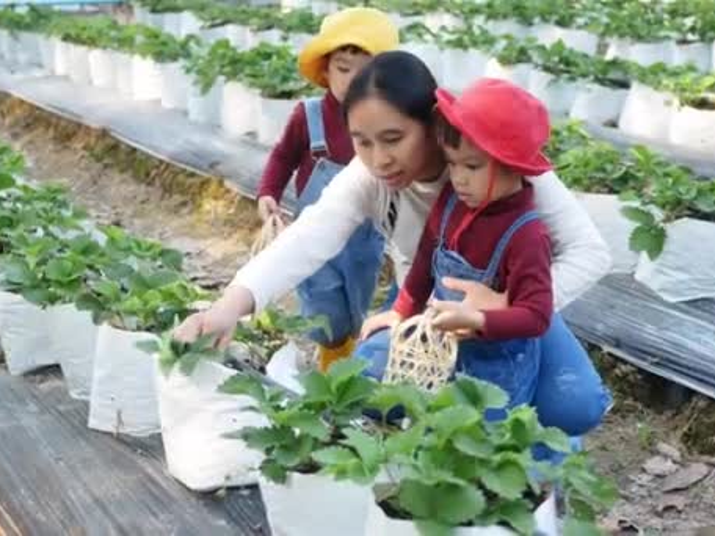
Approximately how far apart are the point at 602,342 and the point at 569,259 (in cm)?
157

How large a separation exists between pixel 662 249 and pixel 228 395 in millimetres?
2020

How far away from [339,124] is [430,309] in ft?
4.05

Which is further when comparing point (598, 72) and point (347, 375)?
point (598, 72)

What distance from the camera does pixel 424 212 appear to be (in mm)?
2871

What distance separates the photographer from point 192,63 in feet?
25.1

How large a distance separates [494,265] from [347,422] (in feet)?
1.54

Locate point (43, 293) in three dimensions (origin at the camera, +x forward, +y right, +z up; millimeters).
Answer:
(3542, -891, -73)

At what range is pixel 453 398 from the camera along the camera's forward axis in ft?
7.27

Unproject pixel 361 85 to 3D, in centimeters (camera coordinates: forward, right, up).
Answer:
(262, 1, 38)

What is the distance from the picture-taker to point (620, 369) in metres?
4.06

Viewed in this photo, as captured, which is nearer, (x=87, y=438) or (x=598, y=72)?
(x=87, y=438)

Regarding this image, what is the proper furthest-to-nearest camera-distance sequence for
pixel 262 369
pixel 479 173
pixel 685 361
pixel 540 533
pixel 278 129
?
pixel 278 129 → pixel 685 361 → pixel 262 369 → pixel 479 173 → pixel 540 533

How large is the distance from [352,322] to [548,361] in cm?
101

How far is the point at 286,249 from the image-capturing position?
2.83m

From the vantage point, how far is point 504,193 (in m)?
2.60

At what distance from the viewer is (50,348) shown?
3.83 metres

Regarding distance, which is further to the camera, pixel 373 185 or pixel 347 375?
pixel 373 185

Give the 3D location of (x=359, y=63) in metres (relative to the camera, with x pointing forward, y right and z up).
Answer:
(3.27, 0.01, 0.54)

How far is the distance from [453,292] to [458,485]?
2.26ft

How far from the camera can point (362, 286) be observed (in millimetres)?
3672

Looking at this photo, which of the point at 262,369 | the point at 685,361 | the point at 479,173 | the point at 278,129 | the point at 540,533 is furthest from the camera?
the point at 278,129

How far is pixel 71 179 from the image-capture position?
24.8ft
